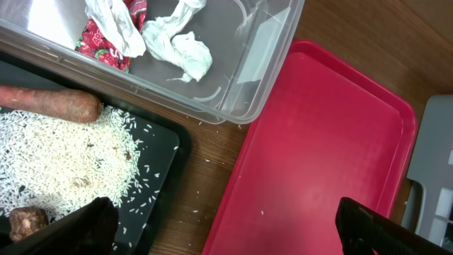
Going by the hand-eye camera, the hand must shift toward the black tray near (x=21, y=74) up.
The sideways correction needed to align the end effector with the black tray is 0.213 m left.
For the fingertips to be even with the red wrapper, the arm must advance 0.187 m.
Seen from the hand camera, aiming at the red wrapper calls for a shift up.
Along where the gripper points, the separation between its tips and the black tray is 0.165 m.
The TCP must translate sideways to align with the red wrapper, by 0.142 m left.
